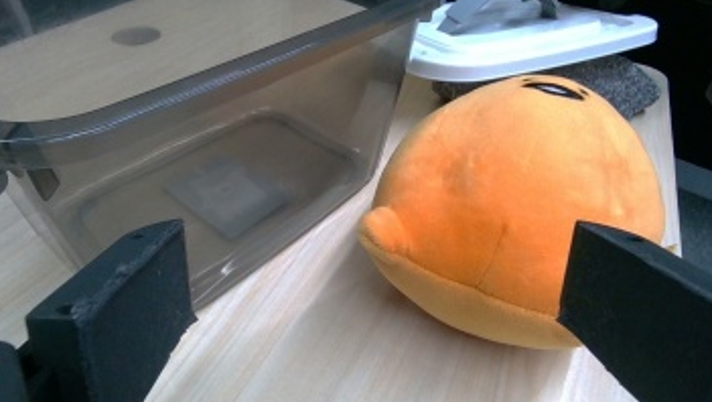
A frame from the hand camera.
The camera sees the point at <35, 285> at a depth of 22.4 cm.
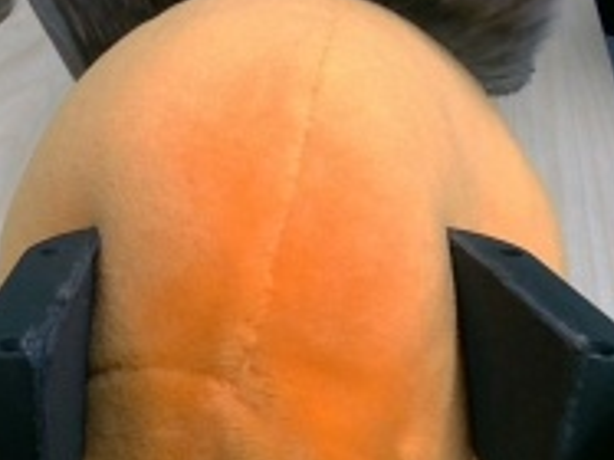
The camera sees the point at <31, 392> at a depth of 6.2 cm.
